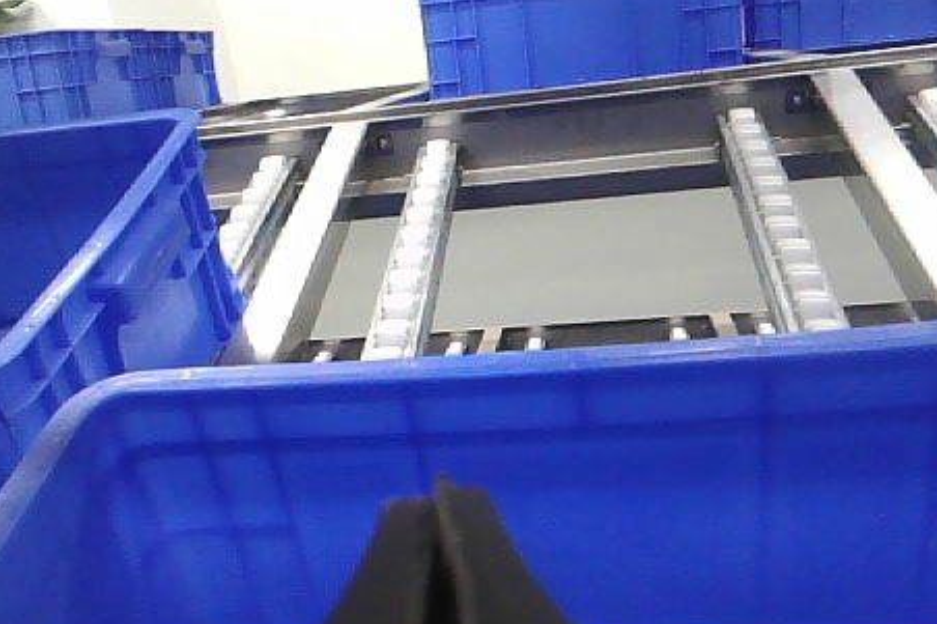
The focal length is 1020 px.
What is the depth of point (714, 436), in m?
0.408
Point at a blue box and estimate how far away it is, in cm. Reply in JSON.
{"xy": [817, 537], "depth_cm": 43.0}
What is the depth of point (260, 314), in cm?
76.6
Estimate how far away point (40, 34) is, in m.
1.516
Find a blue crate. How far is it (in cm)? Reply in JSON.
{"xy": [641, 13], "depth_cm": 138.6}
